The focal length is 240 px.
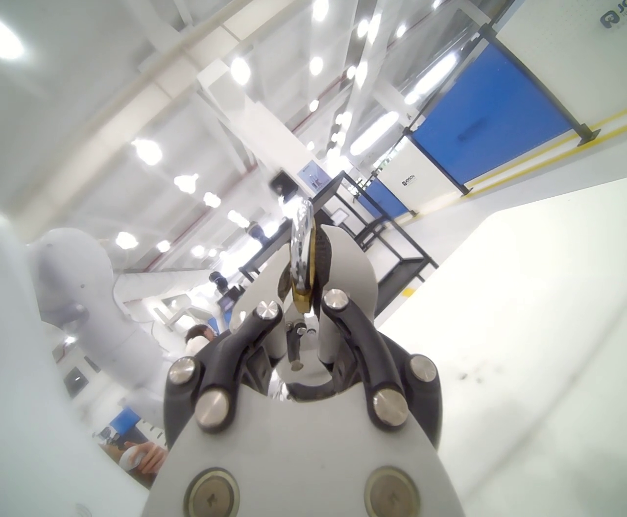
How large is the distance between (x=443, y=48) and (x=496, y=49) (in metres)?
3.261

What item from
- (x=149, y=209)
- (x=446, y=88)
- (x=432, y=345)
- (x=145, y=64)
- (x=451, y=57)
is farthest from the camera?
(x=451, y=57)

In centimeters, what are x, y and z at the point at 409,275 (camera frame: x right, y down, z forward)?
(52.6, 15.8, 127.1)

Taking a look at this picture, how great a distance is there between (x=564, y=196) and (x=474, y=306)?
0.955ft

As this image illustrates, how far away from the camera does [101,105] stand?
2055mm

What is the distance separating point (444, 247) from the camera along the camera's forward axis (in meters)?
2.473

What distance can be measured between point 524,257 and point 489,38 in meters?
2.225

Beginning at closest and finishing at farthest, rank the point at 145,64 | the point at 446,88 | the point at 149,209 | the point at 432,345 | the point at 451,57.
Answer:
the point at 432,345, the point at 145,64, the point at 446,88, the point at 149,209, the point at 451,57

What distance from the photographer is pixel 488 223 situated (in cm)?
60.1

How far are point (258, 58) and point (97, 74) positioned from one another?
1614mm

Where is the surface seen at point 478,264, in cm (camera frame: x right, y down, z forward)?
(35.4, 3.9, 49.3)

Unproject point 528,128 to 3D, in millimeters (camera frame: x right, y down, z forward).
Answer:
(1896, -1038, 1943)

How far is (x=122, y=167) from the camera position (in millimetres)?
2562

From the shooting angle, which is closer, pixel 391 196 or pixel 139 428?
pixel 139 428

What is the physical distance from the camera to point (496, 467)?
0.197m

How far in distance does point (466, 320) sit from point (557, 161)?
2.338m

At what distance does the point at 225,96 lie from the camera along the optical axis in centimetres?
227.2

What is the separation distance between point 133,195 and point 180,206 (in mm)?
839

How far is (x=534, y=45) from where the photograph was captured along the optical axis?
1.451m

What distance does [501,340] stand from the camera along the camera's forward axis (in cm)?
30.7

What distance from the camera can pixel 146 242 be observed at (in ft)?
12.629

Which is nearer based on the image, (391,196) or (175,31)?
(175,31)

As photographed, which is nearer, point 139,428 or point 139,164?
point 139,428
